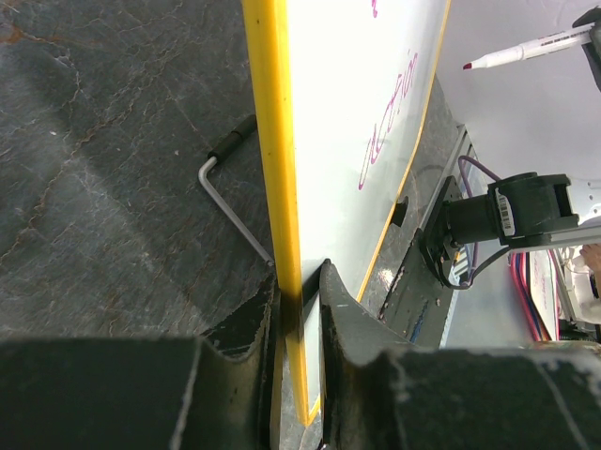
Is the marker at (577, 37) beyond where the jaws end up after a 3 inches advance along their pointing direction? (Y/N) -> Y.
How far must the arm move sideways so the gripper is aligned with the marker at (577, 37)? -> Right 16.3 centimetres.
